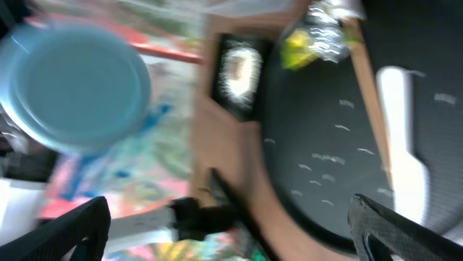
### Looking from the bottom of the picture upward, is the white spoon seen at column 409, row 170 seen earlier than the light blue cup seen at column 76, row 83?
yes

### A robot ignoring depth compares the image sizes of the light blue cup seen at column 76, row 83 and the white spoon seen at column 409, row 170. Would it overestimate or underestimate the true size of the light blue cup seen at column 76, row 83 relative to the white spoon seen at column 409, row 170?
overestimate

### Poking the white spoon seen at column 409, row 170 so it moves away from the image's vertical centre line: left or right side?
left

### Scanning the photo from top to bottom, do you reach the light blue cup seen at column 76, row 83 after the white spoon seen at column 409, row 170?
no

### If this photo were flipped horizontally, left to right, would the white spoon seen at column 409, row 170 be on the right or left side of the light blue cup seen at column 76, row 83?
left

